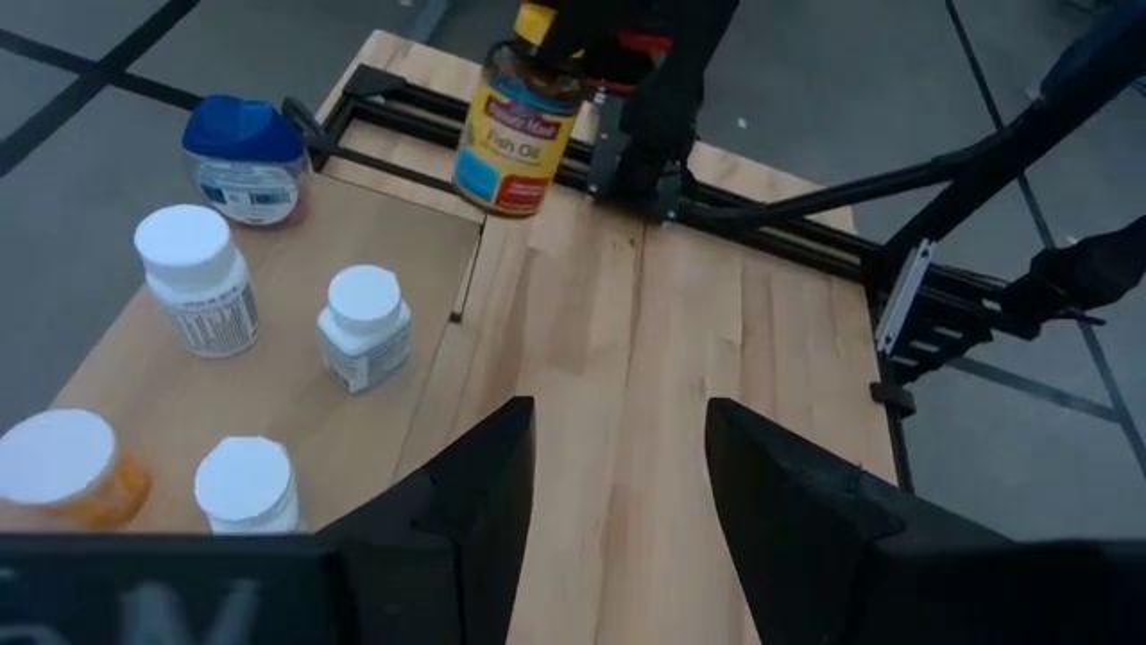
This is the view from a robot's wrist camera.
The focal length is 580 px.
Q1. What's the span of the white bottle seen at x=192, y=258 along its longest direction?
A1. Somewhere around 99 millimetres.

Q2. Could you figure out which of the blue-capped bottle seen at x=248, y=167 and the white bottle seen at x=192, y=258 is farther away?
A2. The blue-capped bottle, I'd say.

